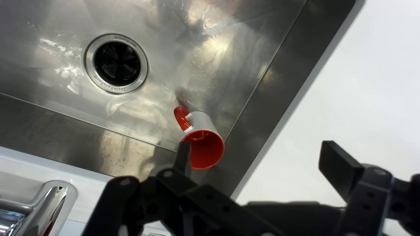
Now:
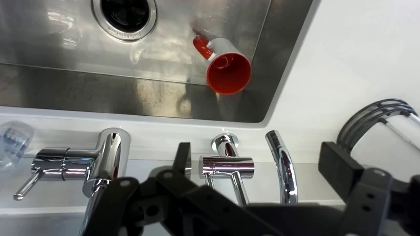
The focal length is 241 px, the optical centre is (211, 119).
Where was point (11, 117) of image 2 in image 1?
out of view
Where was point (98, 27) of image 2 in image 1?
[84, 73]
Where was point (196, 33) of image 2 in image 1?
[179, 102]
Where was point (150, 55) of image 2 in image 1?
[128, 110]
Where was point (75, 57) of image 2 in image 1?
[49, 95]
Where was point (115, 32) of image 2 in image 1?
[99, 82]
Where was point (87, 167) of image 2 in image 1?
[11, 225]
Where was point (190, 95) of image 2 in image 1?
[157, 159]
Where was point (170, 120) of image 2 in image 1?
hidden
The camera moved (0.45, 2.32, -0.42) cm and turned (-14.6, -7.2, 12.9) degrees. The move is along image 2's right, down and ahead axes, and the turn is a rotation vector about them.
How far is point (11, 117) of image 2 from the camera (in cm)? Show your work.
Match in image 1: out of view, so can't triangulate
Depth ≈ 37.3 cm
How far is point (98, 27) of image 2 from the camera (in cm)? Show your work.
Match in image 1: (84, 73)
Lens distortion: small
With the camera's turn undone = (84, 73) rotated by (14.6, 7.2, -12.9) degrees = (100, 38)
Parallax in y = 38 − 27 = 11 px
Pixels from centre = 38 − 119 = -81 px
Depth = (focal length × move down − pixels from centre × move ahead) / parallax = (241 × 2.32 − (-81) × (-0.42)) / 11 = (559.12 − 34.02) / 11 = 525.1 / 11 = 47.7 cm
